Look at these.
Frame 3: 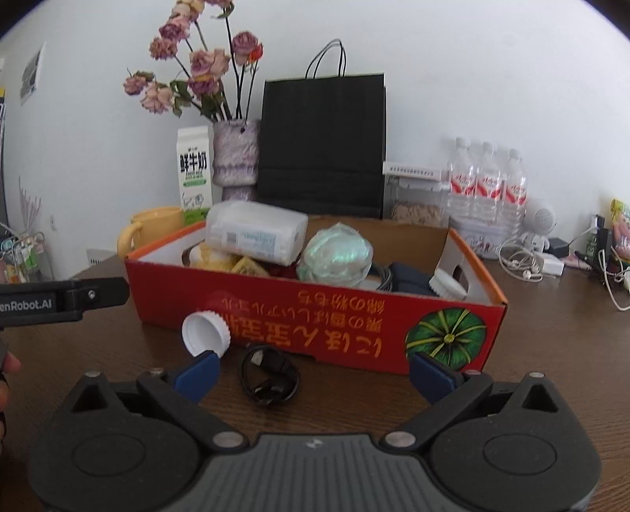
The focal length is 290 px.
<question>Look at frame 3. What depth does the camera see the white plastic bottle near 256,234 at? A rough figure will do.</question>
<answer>approx. 0.24 meters</answer>
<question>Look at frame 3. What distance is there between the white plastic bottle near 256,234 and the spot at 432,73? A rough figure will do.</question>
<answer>approx. 0.56 meters</answer>
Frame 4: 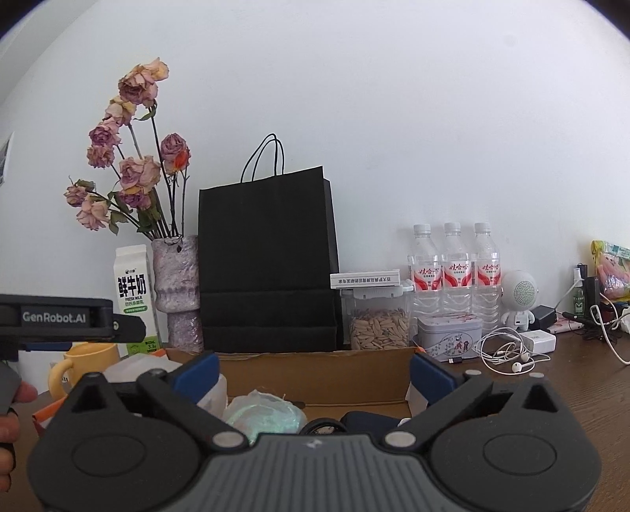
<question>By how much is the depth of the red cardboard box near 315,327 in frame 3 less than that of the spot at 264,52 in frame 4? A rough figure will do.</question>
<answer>0.34 meters</answer>
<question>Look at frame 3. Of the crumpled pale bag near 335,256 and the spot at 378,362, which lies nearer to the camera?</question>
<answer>the spot at 378,362</answer>
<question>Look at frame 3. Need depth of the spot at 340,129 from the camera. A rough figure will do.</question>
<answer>approx. 0.49 meters</answer>
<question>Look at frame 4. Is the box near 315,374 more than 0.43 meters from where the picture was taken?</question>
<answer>nope</answer>
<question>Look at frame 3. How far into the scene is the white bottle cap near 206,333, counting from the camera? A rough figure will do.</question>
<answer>approx. 0.22 meters</answer>
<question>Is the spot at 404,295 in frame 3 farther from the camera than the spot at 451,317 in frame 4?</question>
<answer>nope</answer>
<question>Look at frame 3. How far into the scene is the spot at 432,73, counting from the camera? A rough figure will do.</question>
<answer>approx. 0.47 meters</answer>
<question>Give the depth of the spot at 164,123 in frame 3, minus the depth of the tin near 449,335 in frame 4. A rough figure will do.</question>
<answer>0.27 meters</answer>
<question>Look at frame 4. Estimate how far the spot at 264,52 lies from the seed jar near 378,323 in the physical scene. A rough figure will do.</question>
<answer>approx. 0.68 meters</answer>
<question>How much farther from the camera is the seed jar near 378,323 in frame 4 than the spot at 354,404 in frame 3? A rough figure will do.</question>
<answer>0.27 meters</answer>
